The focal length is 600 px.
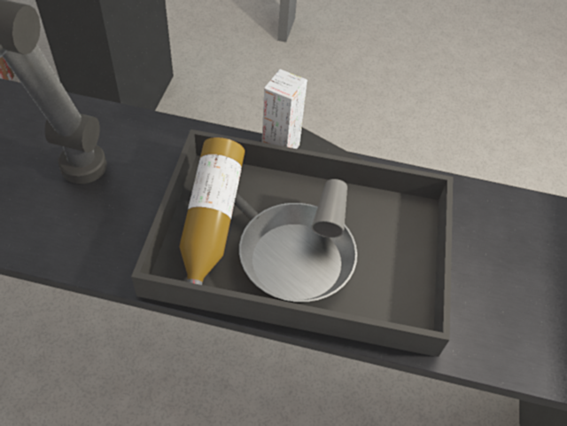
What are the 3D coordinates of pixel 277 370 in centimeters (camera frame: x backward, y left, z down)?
(-205.8, 2.0, 54.2)

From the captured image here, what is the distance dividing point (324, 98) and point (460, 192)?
63.09 inches

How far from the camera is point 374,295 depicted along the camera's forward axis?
1.215m

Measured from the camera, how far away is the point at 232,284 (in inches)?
47.62

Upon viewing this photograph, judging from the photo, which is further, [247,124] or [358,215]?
[247,124]

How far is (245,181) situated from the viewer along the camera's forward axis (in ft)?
4.512

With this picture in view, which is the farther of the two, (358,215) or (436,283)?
(358,215)

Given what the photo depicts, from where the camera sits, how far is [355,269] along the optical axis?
1.249m

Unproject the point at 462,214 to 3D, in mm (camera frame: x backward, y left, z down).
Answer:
(-1360, -408, 3)

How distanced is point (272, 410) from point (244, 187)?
93.6 centimetres

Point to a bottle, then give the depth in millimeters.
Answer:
(211, 207), 1178 millimeters

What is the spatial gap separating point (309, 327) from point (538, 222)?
1.979ft

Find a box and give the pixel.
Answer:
(283, 109)

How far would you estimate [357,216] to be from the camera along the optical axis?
133.3 centimetres

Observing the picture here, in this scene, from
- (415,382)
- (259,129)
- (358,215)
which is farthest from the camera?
(259,129)

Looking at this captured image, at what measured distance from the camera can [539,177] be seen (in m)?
2.679

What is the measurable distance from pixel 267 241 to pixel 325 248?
0.411 ft

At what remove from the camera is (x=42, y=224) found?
1274mm

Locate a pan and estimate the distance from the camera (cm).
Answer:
(293,253), 125.9 cm

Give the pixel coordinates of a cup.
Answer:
(330, 209)

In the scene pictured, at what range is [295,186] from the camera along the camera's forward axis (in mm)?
1375
